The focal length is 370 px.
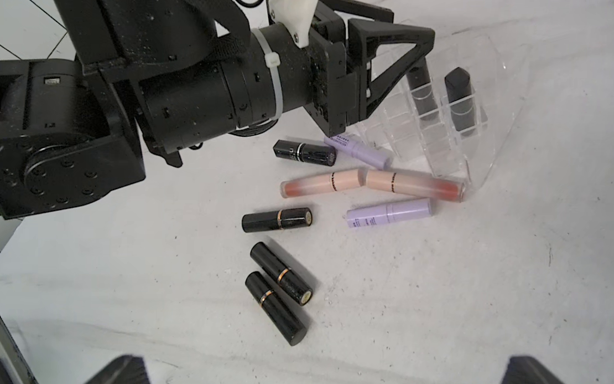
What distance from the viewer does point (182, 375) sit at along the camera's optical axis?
0.405 metres

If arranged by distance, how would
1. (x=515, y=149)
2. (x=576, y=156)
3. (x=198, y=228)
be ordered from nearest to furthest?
(x=576, y=156), (x=515, y=149), (x=198, y=228)

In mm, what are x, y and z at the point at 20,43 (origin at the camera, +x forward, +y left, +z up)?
(619, 471, 230)

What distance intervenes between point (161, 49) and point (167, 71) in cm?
2.3

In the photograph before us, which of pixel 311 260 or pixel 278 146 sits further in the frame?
pixel 278 146

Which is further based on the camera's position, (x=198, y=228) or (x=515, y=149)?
(x=198, y=228)

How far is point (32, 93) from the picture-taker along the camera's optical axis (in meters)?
0.191

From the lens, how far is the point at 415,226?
1.152ft

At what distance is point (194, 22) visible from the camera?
183 millimetres

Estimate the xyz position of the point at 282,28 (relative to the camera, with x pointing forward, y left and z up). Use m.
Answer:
(0.221, 0.015, 0.093)

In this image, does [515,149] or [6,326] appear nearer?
[515,149]

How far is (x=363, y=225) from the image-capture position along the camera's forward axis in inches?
14.43

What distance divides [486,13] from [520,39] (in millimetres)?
53

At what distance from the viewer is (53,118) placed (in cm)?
18.4

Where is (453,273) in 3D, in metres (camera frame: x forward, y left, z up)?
(0.321, -0.127, -0.065)

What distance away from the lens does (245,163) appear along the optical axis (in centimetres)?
48.1

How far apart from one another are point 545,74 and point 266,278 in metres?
0.339

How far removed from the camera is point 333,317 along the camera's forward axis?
0.355 m

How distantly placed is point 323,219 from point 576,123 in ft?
0.828

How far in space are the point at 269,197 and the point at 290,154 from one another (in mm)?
53

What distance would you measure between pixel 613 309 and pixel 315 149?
0.290 m

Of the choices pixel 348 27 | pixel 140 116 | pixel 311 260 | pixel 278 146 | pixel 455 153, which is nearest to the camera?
pixel 140 116

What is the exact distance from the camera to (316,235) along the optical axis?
0.396m
